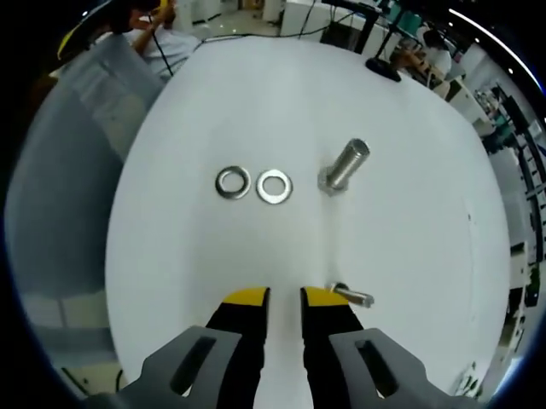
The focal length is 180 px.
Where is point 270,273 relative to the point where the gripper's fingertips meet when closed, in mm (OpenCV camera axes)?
(-12, -6, 24)

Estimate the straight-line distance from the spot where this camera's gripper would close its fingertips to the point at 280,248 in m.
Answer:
0.041

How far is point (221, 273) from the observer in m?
0.145

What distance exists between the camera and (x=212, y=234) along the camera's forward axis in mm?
154

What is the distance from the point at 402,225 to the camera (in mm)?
178

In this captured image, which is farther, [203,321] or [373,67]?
[373,67]

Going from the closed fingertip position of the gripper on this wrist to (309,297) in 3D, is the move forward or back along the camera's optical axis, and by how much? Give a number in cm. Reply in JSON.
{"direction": "back", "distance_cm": 3.5}

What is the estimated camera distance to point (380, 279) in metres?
0.157

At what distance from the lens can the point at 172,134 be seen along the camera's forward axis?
0.184m

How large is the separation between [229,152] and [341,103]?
0.604 ft

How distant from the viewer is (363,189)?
18.6 cm

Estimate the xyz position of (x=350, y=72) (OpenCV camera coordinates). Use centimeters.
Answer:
(14.7, -27.9, 27.4)

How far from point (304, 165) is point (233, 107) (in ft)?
0.402

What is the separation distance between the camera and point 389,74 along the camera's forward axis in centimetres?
28.8

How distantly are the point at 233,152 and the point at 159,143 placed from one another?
10.2cm

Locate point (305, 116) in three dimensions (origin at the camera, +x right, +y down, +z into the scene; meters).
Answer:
(0.035, -0.119, 0.211)

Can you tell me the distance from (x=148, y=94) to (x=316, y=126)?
28.1cm

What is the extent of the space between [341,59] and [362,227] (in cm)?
39.2

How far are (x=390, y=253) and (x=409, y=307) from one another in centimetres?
7.8

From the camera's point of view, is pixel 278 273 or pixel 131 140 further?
pixel 131 140

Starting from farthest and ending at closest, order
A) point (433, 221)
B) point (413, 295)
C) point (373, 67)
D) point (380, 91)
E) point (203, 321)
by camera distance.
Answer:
1. point (373, 67)
2. point (380, 91)
3. point (433, 221)
4. point (413, 295)
5. point (203, 321)

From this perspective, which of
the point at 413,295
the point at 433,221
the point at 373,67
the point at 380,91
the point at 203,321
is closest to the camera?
the point at 203,321

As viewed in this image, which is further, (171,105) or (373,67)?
(373,67)

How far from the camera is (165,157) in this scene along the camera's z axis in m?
0.174

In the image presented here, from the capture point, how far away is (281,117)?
0.674 ft

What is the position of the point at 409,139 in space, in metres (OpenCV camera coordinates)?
(0.221, -0.116, 0.230)

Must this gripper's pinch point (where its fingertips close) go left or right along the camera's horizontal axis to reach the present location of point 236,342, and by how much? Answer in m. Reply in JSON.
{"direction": "left", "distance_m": 0.021}
